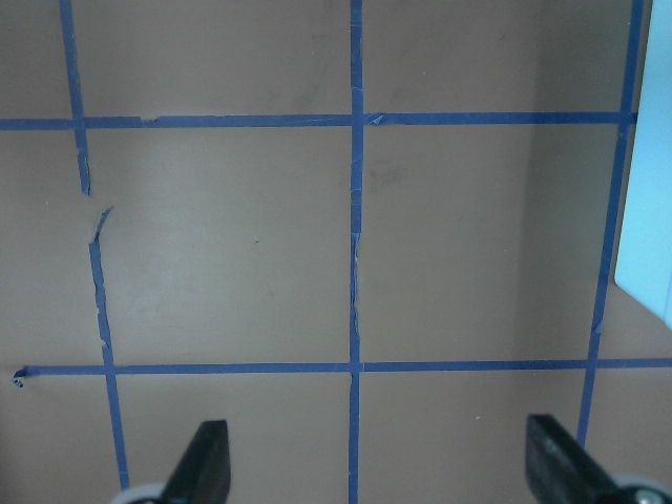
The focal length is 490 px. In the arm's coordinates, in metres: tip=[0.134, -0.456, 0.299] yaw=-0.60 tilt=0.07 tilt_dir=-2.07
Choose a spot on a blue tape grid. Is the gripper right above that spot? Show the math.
Blue tape grid: pixel (624, 118)
Going straight down, the gripper lands at: (349, 254)
Offset right in the picture ≈ 0.245 m
Offset up in the picture ≈ 0.120 m
Picture right, in the arm's axes = (cos(yaw), sin(yaw)) = (cos(-0.60), sin(-0.60)) = (0.825, -0.565)
Picture up, in the arm's axes = (-sin(yaw), cos(yaw)) = (0.565, 0.825)
Move = offset right × picture right + offset up × picture up = 0.245 × (0.825, -0.565) + 0.120 × (0.565, 0.825) = (0.270, -0.039) m
Goal = tip + move = (0.134, -0.456) + (0.270, -0.039) = (0.404, -0.495) m
Distance to move = √(0.270² + (-0.039)²) = 0.273 m
Lined up (within 0.02 m)? 0.273 ≥ 0.02, so no
